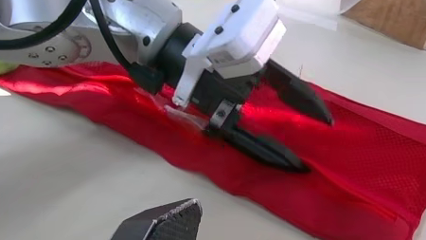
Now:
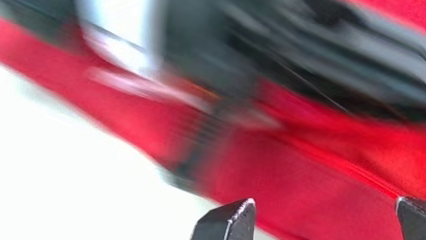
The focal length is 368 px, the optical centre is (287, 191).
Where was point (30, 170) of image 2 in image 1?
[89, 217]
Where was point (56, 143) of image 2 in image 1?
[107, 204]
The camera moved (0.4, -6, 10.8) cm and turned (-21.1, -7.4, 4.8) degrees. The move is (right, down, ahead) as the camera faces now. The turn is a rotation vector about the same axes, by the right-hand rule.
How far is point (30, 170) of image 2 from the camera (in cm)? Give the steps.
Same point in image 1: (89, 217)
Lens distortion: too large to triangulate
Estimated depth ~ 16.0 cm
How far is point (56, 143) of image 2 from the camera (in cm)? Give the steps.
Same point in image 1: (107, 204)
Lens distortion: small
Corrected for the turn = (107, 204) rotated by (21.1, 7.4, -4.8) degrees = (152, 80)
Disparity in x = 152 - 56 = 96 px
Pixels from centre = 152 - 287 = -135 px
Depth = (focal length * move right - pixels from centre * move ahead) / disparity = (368 * 0.4 - (-135) * 10.8) / 96 = (147.2 - (-1458)) / 96 = 1605.2 / 96 = 16.7 cm
